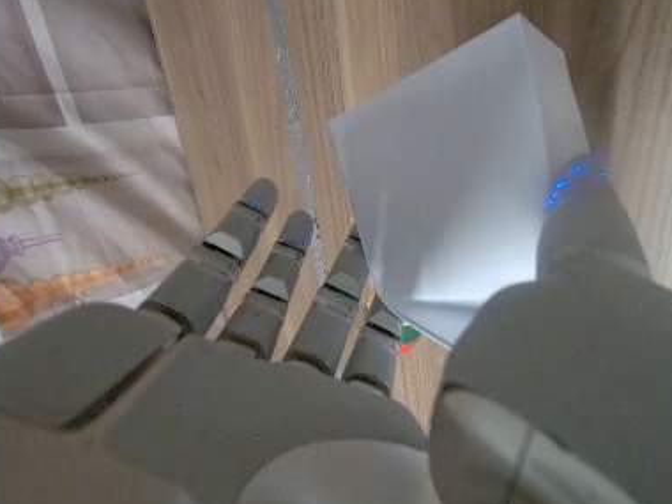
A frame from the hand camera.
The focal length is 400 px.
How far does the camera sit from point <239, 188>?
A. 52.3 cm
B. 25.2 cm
A.
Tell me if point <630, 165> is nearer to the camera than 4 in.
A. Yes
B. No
B.
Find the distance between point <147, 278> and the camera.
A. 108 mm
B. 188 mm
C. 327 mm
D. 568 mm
D.
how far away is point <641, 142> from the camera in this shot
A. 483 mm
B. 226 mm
B.
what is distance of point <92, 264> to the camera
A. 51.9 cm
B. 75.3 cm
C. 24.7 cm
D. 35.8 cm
A.
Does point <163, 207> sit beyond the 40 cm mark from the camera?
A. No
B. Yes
B.
